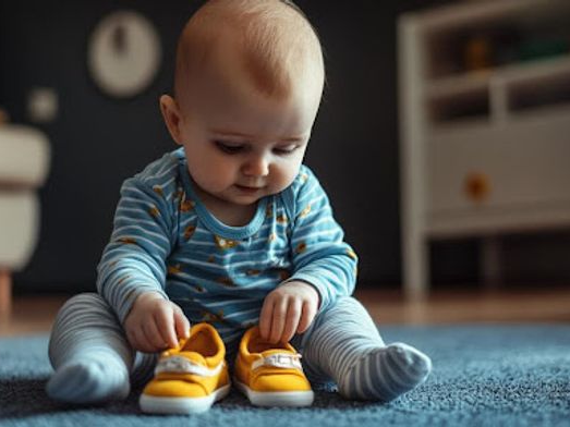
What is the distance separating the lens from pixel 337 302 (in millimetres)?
705

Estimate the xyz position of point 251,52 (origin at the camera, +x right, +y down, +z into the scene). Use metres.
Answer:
(-0.02, -0.11, 0.61)

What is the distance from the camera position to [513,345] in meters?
1.04

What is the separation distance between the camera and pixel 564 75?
7.85 ft

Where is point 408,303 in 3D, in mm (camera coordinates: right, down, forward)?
(284, 207, 2062)

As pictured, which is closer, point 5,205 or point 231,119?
point 231,119

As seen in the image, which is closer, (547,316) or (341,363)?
(341,363)

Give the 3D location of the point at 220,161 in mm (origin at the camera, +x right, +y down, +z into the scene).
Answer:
(-46, -37, 638)

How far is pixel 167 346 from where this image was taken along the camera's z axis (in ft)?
1.96

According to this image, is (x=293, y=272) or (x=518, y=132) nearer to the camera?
(x=293, y=272)

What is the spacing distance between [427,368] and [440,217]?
209 centimetres

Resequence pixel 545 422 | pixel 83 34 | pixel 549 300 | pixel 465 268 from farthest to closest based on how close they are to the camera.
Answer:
pixel 83 34 > pixel 465 268 > pixel 549 300 > pixel 545 422

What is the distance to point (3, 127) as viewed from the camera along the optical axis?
2287 millimetres

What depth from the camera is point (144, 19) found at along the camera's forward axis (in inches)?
141

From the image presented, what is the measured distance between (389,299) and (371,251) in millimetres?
839

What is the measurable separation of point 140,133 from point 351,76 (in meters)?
0.82

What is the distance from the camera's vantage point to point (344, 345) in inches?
25.1

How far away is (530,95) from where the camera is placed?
2609mm

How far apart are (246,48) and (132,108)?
3.05m

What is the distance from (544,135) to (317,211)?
1.79 meters

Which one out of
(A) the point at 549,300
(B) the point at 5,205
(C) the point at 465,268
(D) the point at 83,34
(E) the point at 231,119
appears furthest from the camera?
(D) the point at 83,34

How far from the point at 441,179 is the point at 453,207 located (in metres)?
0.09

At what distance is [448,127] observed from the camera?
264 centimetres
